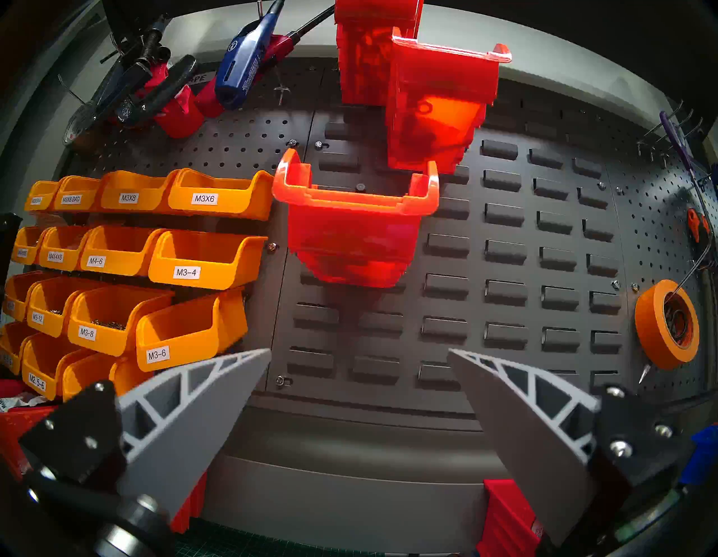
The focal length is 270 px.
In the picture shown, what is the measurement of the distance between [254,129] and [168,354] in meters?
0.318

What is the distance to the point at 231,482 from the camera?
0.806 ft

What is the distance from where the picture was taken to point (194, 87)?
0.394 meters

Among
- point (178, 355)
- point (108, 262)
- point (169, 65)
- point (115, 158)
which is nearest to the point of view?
point (178, 355)

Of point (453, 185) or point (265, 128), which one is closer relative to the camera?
point (453, 185)

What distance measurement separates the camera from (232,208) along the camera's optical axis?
0.254 meters

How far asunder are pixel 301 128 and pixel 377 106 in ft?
0.369

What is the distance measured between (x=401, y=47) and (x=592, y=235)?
33.9 cm

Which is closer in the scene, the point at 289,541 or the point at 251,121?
the point at 289,541

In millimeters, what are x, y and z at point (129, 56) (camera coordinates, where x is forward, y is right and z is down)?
(245, -287, -280)

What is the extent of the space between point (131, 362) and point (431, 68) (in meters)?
0.391

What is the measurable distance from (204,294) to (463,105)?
340 millimetres

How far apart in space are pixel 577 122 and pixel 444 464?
0.538 meters

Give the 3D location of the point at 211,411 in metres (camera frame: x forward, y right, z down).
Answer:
(0.072, -0.042, 0.037)

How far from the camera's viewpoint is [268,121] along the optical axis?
14.67 inches

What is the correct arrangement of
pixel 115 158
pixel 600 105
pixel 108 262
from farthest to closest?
pixel 600 105 > pixel 115 158 > pixel 108 262

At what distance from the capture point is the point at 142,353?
8.90 inches

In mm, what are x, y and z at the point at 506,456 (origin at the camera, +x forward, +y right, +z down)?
(75, 45, 54)

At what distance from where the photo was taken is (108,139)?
0.380 meters

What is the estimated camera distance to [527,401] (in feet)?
0.222

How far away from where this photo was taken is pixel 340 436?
11.21 inches

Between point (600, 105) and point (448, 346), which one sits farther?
point (600, 105)

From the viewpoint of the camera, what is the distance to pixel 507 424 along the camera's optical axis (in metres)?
0.075
